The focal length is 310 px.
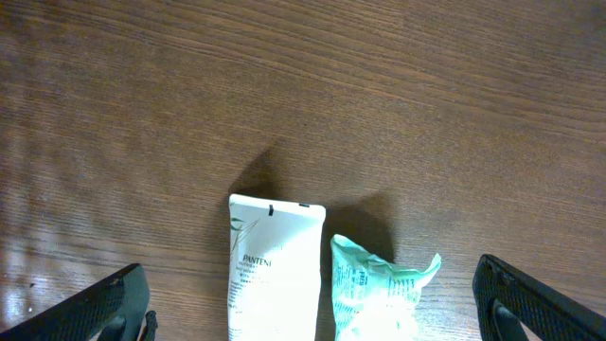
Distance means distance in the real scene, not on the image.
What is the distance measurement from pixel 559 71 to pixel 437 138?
0.378ft

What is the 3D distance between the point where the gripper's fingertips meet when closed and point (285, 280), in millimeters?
114

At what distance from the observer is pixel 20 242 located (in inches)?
8.56

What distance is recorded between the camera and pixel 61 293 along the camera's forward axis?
225 millimetres

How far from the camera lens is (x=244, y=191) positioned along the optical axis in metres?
0.23

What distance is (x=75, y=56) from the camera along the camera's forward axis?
0.678 ft

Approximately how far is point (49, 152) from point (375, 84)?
0.24 meters

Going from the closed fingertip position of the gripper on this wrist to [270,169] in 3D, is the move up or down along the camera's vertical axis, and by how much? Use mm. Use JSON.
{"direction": "up", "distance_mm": 35}

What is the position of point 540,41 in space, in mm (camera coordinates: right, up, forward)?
(188, 103, 242)

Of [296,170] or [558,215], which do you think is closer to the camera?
[296,170]

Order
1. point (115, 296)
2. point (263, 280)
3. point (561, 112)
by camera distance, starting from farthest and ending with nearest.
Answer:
point (561, 112) > point (263, 280) > point (115, 296)

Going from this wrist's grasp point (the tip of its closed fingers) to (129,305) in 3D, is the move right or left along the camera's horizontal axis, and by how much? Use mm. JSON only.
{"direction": "left", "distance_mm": 48}

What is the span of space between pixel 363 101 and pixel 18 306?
295 mm

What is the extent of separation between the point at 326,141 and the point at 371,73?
2.42 inches

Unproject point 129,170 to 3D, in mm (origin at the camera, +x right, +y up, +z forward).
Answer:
(-125, 1, 220)

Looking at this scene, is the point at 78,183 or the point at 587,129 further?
the point at 587,129

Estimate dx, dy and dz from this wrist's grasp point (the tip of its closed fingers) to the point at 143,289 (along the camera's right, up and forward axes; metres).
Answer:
(-0.049, -0.003, -0.001)

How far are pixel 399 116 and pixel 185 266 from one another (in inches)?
7.88

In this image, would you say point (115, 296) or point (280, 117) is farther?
point (280, 117)

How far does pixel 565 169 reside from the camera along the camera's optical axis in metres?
0.26

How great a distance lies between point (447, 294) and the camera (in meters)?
0.26

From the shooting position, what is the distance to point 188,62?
215 mm

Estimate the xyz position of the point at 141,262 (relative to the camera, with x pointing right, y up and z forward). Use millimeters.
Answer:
(-122, -69, 229)

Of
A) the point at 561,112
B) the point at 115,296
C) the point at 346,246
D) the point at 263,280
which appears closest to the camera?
the point at 115,296

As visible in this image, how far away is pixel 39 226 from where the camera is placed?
0.714 feet

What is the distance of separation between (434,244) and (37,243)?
0.990 ft

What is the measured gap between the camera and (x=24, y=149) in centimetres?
21.0
